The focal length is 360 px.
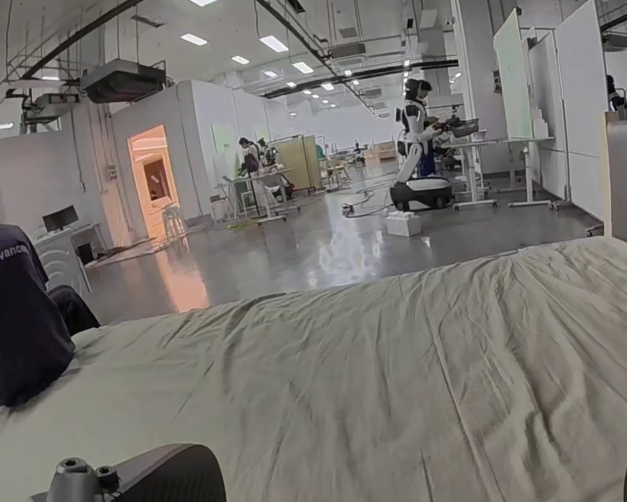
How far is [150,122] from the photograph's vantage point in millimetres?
6834

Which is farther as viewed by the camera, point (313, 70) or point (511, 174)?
point (313, 70)

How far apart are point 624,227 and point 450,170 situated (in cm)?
440.3

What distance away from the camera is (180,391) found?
26.21 inches

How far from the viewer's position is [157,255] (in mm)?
5644

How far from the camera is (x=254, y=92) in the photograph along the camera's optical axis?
759.4 cm

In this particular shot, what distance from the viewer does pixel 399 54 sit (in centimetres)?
666.4

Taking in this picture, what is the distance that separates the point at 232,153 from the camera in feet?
24.60

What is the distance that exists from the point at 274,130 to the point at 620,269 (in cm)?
731.1

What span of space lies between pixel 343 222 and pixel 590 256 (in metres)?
3.78

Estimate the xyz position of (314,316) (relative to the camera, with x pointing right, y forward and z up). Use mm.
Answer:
(-1, 847, -153)

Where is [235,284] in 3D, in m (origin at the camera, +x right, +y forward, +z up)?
(-0.698, 3.212, -0.290)

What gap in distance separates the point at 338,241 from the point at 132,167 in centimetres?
553.9

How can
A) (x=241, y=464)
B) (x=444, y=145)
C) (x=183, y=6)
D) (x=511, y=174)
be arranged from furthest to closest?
1. (x=183, y=6)
2. (x=511, y=174)
3. (x=444, y=145)
4. (x=241, y=464)

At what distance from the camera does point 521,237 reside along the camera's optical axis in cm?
242.2

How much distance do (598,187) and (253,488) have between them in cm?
296.8

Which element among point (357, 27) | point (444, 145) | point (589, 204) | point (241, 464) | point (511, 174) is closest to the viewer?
point (241, 464)

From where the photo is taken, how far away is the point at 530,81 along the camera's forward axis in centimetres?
317.4

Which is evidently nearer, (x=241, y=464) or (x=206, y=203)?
(x=241, y=464)

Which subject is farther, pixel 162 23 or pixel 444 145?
pixel 162 23

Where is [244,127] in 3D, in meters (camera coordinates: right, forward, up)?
(-1.540, 7.321, 2.527)

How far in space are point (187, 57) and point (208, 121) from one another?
5.201 feet

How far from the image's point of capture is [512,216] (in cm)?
306.7
